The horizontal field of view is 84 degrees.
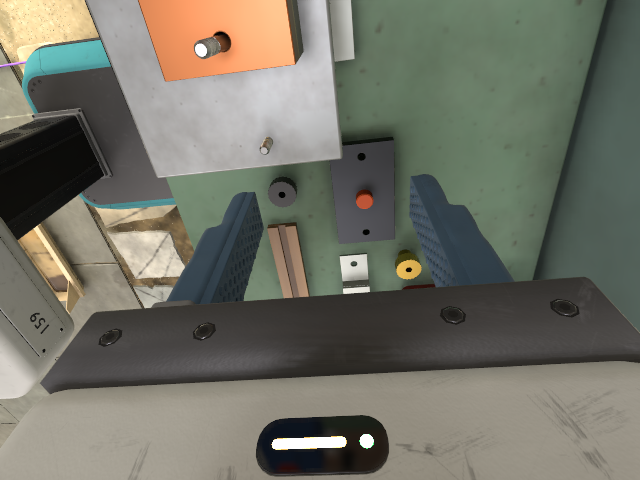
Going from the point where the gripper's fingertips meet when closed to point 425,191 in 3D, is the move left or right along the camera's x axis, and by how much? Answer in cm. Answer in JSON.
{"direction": "right", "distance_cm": 3.6}

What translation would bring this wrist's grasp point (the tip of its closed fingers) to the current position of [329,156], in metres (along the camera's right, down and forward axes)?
(0.000, -0.036, 0.062)

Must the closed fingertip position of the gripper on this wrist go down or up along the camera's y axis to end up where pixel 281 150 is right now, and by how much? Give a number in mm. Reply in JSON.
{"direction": "up", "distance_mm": 39}

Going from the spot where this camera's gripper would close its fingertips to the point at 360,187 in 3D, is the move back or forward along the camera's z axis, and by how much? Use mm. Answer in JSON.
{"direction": "forward", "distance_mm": 171}

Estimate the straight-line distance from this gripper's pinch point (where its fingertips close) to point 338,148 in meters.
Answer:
0.071

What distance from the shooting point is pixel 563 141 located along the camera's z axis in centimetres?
31.4

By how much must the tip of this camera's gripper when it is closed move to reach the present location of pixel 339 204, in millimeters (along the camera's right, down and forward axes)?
(13, -17, 182)

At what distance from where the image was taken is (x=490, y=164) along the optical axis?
0.328 m

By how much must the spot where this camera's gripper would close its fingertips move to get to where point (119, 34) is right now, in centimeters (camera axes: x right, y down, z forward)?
(-11.4, -9.3, 2.8)

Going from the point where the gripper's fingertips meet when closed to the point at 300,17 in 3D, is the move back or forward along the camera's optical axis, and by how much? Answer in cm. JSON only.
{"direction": "forward", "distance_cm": 2.1}

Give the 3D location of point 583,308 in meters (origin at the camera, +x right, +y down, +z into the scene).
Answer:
(0.050, 0.013, 0.067)

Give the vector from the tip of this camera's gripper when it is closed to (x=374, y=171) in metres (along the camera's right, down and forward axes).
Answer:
(0.044, -0.046, 0.162)

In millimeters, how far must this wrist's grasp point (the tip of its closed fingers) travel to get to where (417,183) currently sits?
38

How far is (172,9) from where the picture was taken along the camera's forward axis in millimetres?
140

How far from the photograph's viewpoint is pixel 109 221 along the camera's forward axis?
1374 millimetres

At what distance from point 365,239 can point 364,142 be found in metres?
0.101

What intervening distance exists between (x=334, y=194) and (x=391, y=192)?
54mm

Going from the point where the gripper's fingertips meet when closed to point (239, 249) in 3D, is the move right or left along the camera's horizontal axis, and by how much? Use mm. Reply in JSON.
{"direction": "left", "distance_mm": 36}

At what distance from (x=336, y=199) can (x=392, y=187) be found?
0.176 ft

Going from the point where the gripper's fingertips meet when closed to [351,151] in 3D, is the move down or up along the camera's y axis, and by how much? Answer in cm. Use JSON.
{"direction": "up", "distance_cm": 6.1}
